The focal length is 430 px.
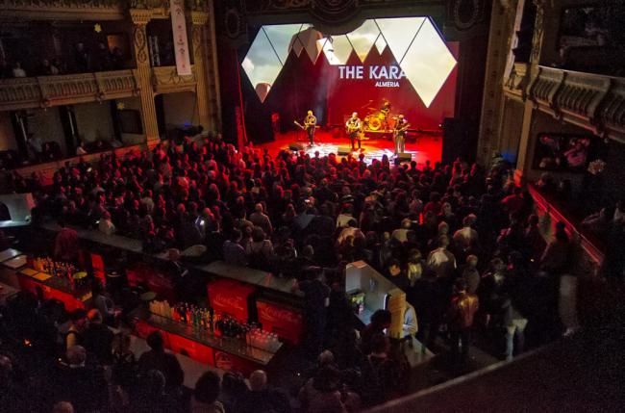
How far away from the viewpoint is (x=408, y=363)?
15.6ft

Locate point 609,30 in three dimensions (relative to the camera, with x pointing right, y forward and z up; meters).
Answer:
(5.70, 8.17, 3.38)

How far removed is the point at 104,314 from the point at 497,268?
5688mm

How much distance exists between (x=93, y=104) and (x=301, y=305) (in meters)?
16.3

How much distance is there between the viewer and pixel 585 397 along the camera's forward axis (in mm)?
622

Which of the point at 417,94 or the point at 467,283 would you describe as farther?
the point at 417,94

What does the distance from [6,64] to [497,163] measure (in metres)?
16.1

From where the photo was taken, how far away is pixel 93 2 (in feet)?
50.0

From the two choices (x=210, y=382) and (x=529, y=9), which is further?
(x=529, y=9)

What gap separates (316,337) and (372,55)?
17.3 metres

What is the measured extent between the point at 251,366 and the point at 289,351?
25.8 inches

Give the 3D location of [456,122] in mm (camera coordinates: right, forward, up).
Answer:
(4736, 14023, 2756)

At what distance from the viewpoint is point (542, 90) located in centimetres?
949

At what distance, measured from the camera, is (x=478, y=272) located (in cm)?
635

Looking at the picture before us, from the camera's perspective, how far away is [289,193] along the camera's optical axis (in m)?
9.48

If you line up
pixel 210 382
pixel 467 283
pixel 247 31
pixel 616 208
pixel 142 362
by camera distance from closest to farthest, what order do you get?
1. pixel 210 382
2. pixel 142 362
3. pixel 467 283
4. pixel 616 208
5. pixel 247 31

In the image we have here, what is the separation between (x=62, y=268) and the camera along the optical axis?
314 inches

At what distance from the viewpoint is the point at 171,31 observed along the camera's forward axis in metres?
18.7

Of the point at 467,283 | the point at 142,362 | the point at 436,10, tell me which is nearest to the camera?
the point at 142,362

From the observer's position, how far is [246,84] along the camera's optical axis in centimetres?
1986

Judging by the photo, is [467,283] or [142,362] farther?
[467,283]

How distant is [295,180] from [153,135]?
9.49 metres

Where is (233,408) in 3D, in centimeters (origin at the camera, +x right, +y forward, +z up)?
(-79, 426, -202)
